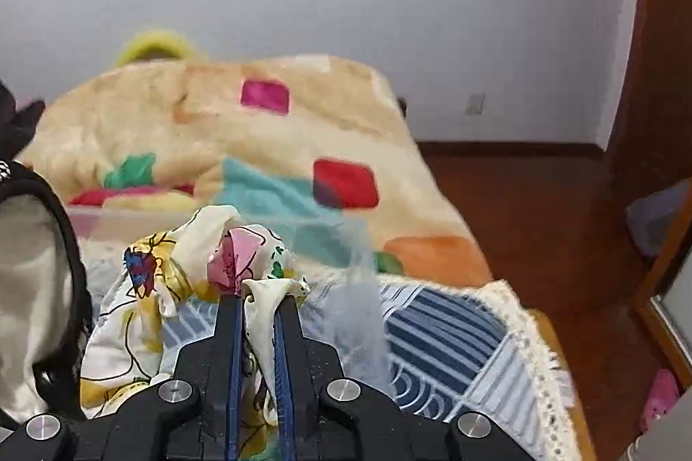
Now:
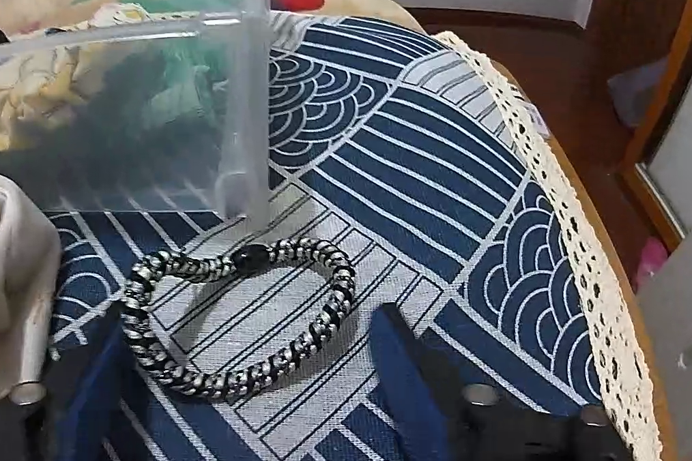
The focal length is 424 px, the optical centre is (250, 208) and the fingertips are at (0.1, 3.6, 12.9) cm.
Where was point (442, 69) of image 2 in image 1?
[501, 378]
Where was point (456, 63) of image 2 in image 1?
[511, 358]
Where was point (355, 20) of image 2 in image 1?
[428, 295]
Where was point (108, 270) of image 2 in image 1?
out of view
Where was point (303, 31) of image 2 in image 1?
[386, 323]
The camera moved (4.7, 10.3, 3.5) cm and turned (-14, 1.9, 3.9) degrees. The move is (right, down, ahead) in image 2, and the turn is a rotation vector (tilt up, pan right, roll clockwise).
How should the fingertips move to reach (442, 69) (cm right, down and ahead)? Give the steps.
Same point in image 1: (501, 378)
Lens distortion: too large to triangulate
Estimated depth: about 18.5 cm
Right of the camera: about 9.4 cm
Down from the camera: about -6.8 cm
From the fingertips = (right, down, depth) - fingertips = (9.4, -6.8, 18.5) - (0.1, 3.6, 12.9) = (9.3, -10.4, 5.6) cm
If I closed now, would that point be between the fingertips? no
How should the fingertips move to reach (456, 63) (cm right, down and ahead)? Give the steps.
Same point in image 1: (511, 358)
Lens distortion: too large to triangulate
Estimated depth: about 19.8 cm
Right of the camera: about 11.0 cm
Down from the camera: about -7.8 cm
From the fingertips = (right, down, depth) - fingertips = (11.0, -7.8, 19.8) - (0.1, 3.6, 12.9) = (10.9, -11.4, 6.9) cm
If I closed now, would that point be between the fingertips? no
